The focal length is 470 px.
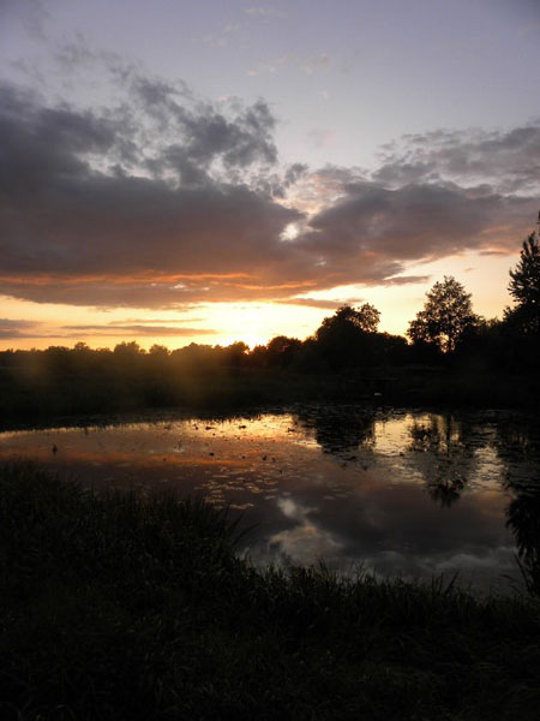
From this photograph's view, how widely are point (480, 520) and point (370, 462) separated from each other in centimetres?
634

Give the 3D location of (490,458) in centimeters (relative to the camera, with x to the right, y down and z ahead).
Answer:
(874, 388, 1875)

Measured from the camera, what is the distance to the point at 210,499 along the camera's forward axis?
522 inches

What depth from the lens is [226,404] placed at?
39.2m

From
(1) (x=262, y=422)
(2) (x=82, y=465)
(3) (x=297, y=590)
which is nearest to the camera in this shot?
(3) (x=297, y=590)

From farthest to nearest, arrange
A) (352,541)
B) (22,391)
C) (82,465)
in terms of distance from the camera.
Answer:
(22,391), (82,465), (352,541)

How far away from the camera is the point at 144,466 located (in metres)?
17.0

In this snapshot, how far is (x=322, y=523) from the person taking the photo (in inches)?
461

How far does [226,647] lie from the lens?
19.4 ft

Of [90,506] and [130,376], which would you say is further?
[130,376]

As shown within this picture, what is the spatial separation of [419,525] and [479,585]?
10.2 feet

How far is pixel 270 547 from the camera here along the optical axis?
10211 millimetres

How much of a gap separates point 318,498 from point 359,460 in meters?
5.06

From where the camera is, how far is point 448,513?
40.8 ft

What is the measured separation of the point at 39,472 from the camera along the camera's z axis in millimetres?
13289

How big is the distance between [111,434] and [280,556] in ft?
53.7

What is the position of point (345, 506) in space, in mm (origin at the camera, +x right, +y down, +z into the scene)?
(2057, 3999, 12961)

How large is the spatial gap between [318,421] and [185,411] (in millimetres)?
10112

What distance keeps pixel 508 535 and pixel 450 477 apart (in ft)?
16.2

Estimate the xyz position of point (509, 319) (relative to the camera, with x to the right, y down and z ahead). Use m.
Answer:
(24.49, -4.23, 48.34)

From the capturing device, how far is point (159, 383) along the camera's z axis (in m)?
45.0

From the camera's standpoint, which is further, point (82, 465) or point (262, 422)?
point (262, 422)

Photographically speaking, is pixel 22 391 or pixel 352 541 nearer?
pixel 352 541
